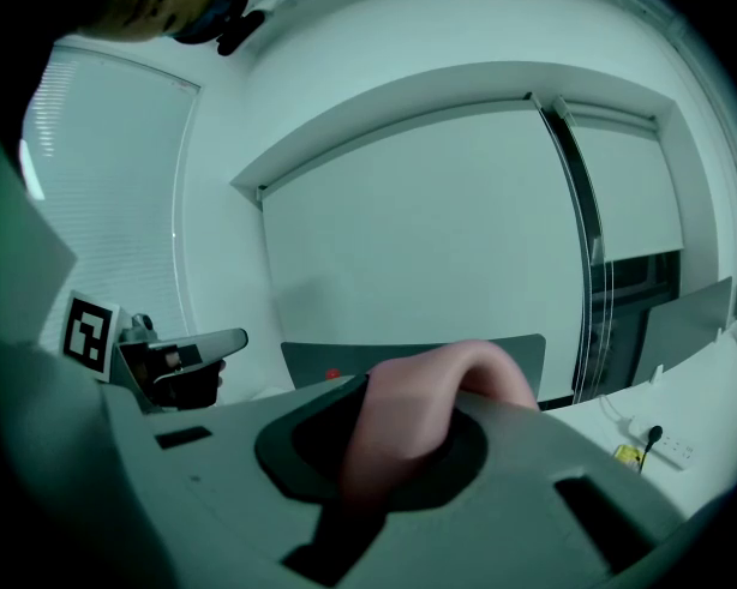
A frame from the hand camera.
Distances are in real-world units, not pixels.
Q1. Kindly provide the distance between the point at x=379, y=325 and the point at x=389, y=265. No need to be exact.
A1. Approximately 224 millimetres.

Q2. Determine whether the point at x=309, y=167 is positioned at a distance of less than 1000 millimetres from the camera.
A2. yes

Q3. What's the camera depth reading for the point at x=528, y=308? No need to be exact.
A3. It's 453 millimetres away.

Q4. Find the distance between the point at x=309, y=167 and the point at x=281, y=131. No need to be exact.
A4. Somewhere around 194 millimetres.

